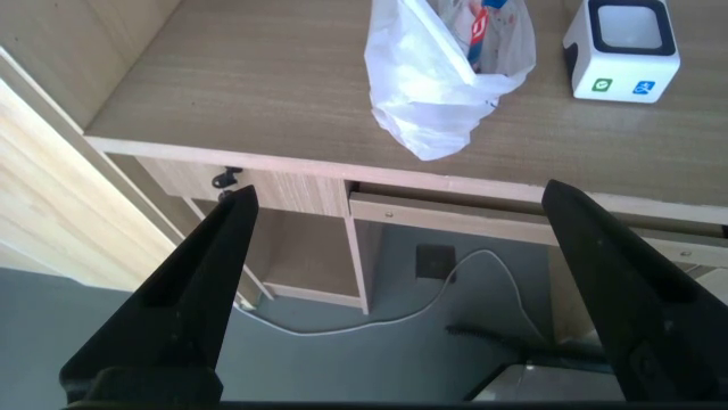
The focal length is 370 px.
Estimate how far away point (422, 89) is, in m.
0.324
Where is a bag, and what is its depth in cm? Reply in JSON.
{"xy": [433, 98], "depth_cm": 33.1}
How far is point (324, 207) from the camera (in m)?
0.528
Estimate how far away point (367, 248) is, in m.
0.785
